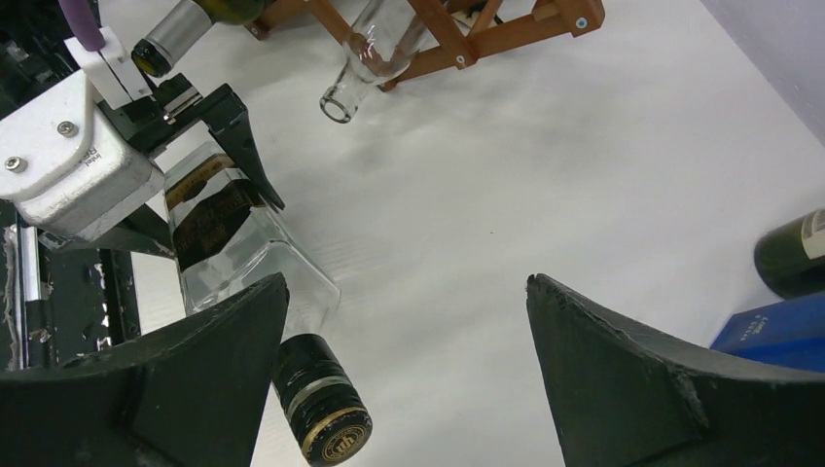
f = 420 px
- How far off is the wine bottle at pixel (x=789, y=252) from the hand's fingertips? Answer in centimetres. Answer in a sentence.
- The wine bottle at pixel (x=789, y=252) is located 39.3 centimetres from the end effector's fingertips.
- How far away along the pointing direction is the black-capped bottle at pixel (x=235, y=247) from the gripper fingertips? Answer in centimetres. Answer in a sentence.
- Depth-wise, along the approach, the black-capped bottle at pixel (x=235, y=247) lies in front of the fingers by 5.5 centimetres.
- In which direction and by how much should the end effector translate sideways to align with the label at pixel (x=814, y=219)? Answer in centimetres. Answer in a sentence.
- Measured left/right from the fingertips, the label at pixel (x=814, y=219) sits 33.9 centimetres to the right.
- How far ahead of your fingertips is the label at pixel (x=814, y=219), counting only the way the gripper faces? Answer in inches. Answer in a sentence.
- Along where the gripper points, the separation between its tips and the label at pixel (x=814, y=219) is 5.9 inches.
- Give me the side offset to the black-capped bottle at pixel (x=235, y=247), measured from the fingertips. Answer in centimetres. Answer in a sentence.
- The TCP must translate sideways to align with the black-capped bottle at pixel (x=235, y=247), by 9.1 centimetres to the left.
